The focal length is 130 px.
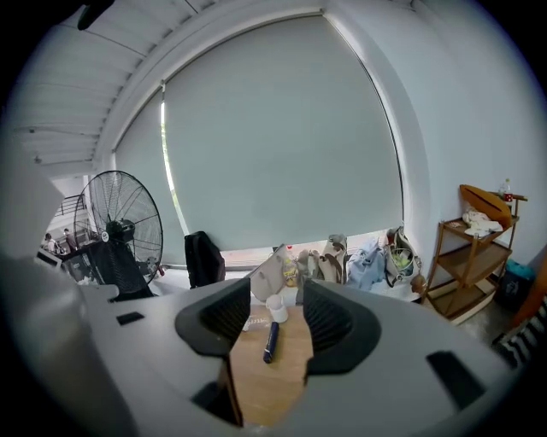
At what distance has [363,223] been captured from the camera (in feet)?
2.43

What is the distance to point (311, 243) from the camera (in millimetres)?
864

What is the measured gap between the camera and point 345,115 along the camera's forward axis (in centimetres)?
60.9

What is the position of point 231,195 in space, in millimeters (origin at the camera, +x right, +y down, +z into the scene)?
(-318, -160, 883)

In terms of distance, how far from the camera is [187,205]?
1.00m

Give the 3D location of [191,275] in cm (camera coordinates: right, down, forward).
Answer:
(-71.6, 48.5, 92.6)

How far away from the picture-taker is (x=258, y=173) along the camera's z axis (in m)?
0.81

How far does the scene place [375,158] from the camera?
24.96 inches

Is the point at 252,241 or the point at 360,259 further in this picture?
the point at 252,241

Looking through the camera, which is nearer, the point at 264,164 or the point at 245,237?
the point at 264,164

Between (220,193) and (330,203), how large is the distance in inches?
29.65

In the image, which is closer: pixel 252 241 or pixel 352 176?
pixel 352 176

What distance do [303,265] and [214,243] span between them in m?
0.73

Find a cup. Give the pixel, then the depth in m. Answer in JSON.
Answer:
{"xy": [275, 306], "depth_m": 0.473}

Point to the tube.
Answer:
[271, 340]

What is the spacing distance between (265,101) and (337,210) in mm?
842

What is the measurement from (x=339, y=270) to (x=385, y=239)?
0.35 m

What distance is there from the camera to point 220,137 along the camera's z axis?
79.8 centimetres

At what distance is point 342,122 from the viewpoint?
62.5cm
